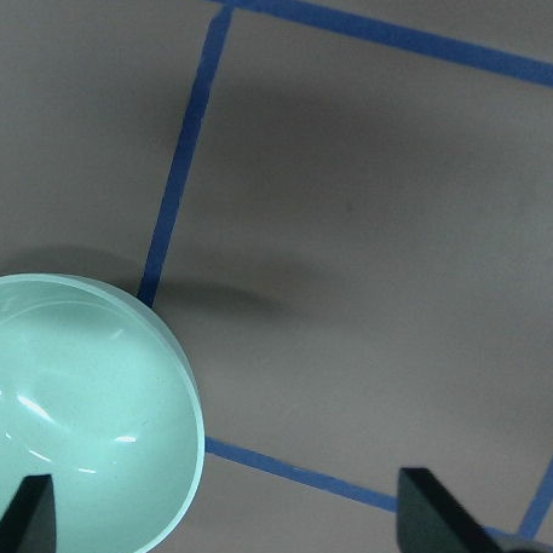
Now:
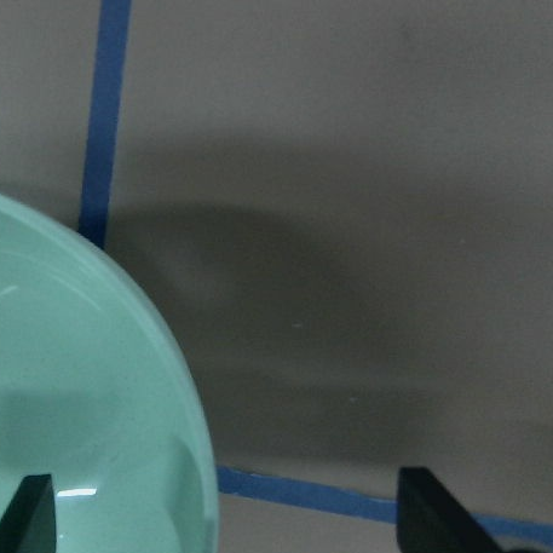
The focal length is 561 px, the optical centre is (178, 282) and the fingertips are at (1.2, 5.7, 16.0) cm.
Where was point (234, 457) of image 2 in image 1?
[215, 432]
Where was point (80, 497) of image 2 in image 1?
[124, 442]
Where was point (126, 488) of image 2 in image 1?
[150, 441]
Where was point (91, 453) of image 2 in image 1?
[132, 418]
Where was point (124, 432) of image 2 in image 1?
[153, 409]
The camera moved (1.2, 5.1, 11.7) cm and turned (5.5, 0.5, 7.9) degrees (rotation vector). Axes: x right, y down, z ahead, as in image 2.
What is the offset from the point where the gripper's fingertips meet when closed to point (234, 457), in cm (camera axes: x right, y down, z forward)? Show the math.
Match in image 1: (215, 432)
Lens distortion: small, but the point shifts too little to triangulate reliably
Depth ≈ 19.2 cm
Right of the camera = (x − centre x) × depth ÷ focal length = (234 − 178) × 19.2 ÷ 561 = 1.9 cm
Down from the camera = (y − centre y) × depth ÷ focal length = (457 − 282) × 19.2 ÷ 561 = 6.0 cm
From the fingertips = (right, down, depth) − fingertips = (1.9, 6.0, 19.2) − (1.2, 5.7, 16.0) = (0.7, 0.3, 3.2) cm
If I closed now, would that point be between the fingertips? no
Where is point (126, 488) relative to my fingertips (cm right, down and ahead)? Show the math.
Match in image 1: (150, 441)
Lens distortion: small
Corrected for the turn = (150, 441) rotated by (-5.5, -0.5, -7.9) degrees = (171, 504)
Shift in x = 171 − 126 = 45 px
Pixels from centre = 171 − 178 = -7 px
Depth = (focal length × move right − pixels from centre × move ahead) ÷ shift = (561 × 1.2 − (-7) × 11.7) ÷ 45 = (673.2 − (-81.9)) ÷ 45 = 755.1 ÷ 45 = 16.8 cm
Right of the camera = (x − centre x) × depth ÷ focal length = (126 − 178) × 16.8 ÷ 561 = -1.6 cm
Down from the camera = (y − centre y) × depth ÷ focal length = (488 − 282) × 16.8 ÷ 561 = 6.2 cm
From the fingertips = (right, down, depth) − fingertips = (-1.6, 6.2, 16.8) − (1.2, 5.7, 16.0) = (-2.8, 0.5, 0.8) cm
If I closed now, would that point be between the fingertips? maybe
